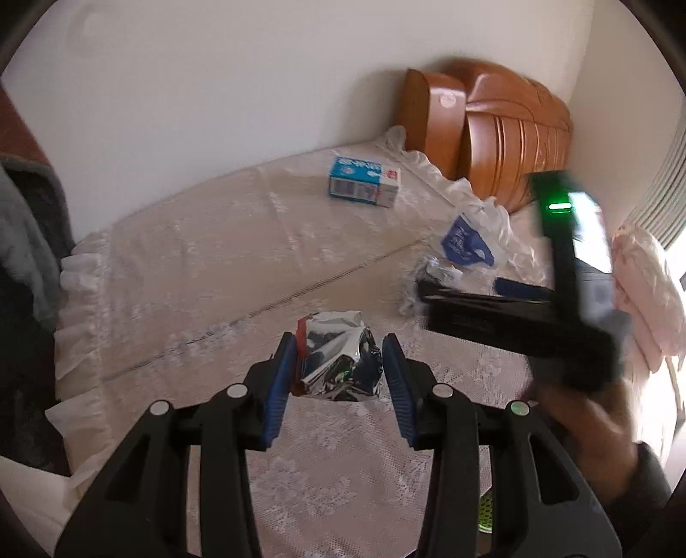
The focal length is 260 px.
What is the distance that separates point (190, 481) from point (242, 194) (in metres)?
0.40

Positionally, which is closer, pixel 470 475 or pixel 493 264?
pixel 470 475

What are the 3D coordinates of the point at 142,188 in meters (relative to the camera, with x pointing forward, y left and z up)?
(0.351, 0.342, 0.161)

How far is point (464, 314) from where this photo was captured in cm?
13.2

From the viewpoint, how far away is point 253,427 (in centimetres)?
6.5

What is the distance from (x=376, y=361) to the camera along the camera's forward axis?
116mm

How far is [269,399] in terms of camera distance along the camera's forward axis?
7.4 cm

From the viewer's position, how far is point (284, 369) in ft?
0.30

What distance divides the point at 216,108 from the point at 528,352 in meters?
0.49

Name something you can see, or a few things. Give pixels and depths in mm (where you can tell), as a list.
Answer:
- pink pillow (643, 292)
- carton (365, 180): 364 mm
- crumpled silver foil wrapper (339, 361): 111 mm
- crumpled paper ball (414, 292): 265 mm
- lace bedspread (215, 266)

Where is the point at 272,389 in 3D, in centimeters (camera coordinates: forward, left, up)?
(7.8, 2.1, -3.5)

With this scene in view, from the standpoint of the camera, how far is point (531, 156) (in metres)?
0.71

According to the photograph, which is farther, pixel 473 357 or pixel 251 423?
pixel 473 357

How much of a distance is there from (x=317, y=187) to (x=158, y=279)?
27.8 centimetres

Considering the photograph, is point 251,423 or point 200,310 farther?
point 200,310

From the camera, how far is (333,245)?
0.34 meters

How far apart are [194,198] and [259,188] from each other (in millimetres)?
116

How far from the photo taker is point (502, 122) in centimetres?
54.5
